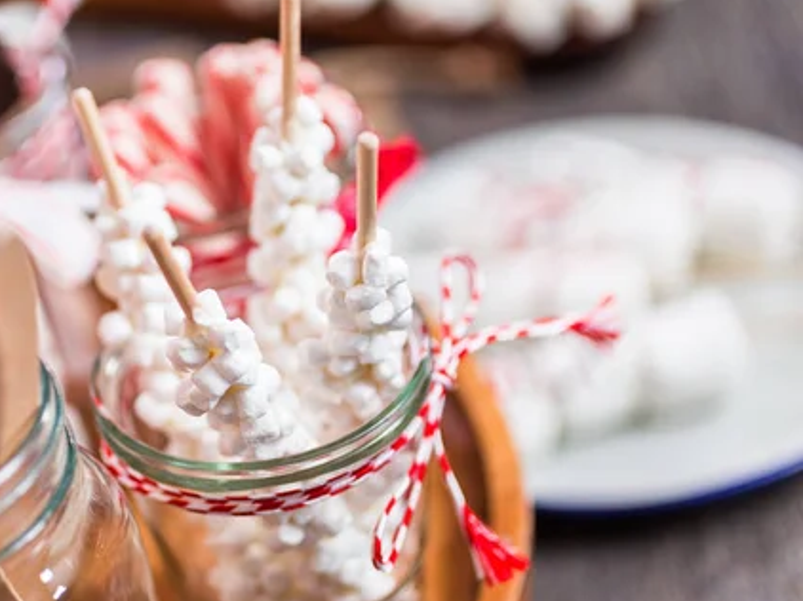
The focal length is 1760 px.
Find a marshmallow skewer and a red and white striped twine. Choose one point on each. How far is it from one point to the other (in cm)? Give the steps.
Marshmallow skewer: at (273, 434), depth ≈ 38.8 cm
Red and white striped twine: at (427, 449), depth ≈ 42.8 cm
Offset in the image plane ≈ 3.9 cm
Depth offset = 42.8 − 38.8 = 4.0 cm
Distance = √(offset in the image plane² + depth offset²) = √(3.9² + 4.0²) = 5.6 cm
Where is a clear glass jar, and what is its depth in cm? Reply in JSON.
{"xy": [269, 558], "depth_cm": 42.5}
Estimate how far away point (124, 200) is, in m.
0.417
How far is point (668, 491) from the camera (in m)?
0.563
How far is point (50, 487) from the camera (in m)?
0.380
